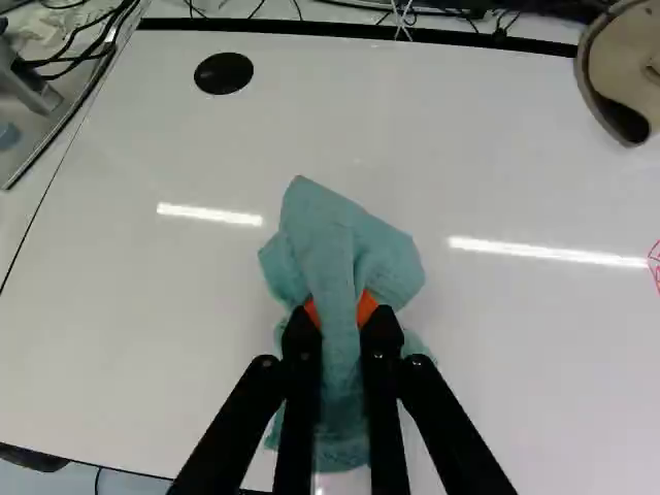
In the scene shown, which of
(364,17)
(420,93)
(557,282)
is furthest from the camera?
(364,17)

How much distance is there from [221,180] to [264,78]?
183 mm

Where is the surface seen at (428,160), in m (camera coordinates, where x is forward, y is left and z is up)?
(0.323, -0.118, 0.127)

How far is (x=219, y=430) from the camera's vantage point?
93 mm

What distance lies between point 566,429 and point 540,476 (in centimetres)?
5.1

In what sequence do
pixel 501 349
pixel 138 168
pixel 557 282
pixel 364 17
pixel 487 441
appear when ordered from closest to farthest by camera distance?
1. pixel 487 441
2. pixel 501 349
3. pixel 557 282
4. pixel 138 168
5. pixel 364 17

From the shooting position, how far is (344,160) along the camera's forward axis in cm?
32.3

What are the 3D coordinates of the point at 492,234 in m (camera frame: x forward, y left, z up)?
(0.292, -0.182, 0.026)

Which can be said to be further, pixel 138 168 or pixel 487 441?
pixel 138 168

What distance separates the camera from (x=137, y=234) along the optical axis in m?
0.289

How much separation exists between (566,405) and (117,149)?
0.608 metres

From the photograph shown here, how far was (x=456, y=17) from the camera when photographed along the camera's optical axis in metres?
0.401

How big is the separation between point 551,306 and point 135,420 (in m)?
0.437

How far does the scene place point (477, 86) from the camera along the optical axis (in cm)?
36.4

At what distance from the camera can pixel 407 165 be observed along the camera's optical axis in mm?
321

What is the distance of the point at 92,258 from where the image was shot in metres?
0.280

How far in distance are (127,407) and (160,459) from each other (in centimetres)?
5.8

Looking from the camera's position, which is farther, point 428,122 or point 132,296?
point 428,122

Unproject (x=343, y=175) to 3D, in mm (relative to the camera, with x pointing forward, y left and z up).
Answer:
(316, -6, 104)

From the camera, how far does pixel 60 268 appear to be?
276 millimetres

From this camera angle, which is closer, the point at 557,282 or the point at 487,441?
the point at 487,441

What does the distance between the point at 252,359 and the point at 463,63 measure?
20.06 inches

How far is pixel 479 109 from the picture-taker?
0.350m
